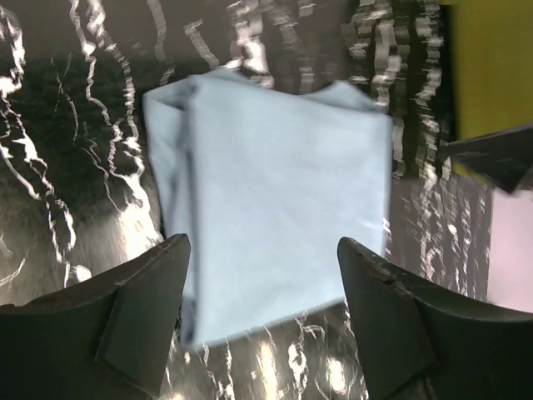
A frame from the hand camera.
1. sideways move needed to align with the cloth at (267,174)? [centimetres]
0.1 centimetres right
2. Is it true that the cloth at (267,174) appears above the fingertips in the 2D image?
yep
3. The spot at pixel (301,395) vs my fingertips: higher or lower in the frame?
lower
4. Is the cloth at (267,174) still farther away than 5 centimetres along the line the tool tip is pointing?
yep
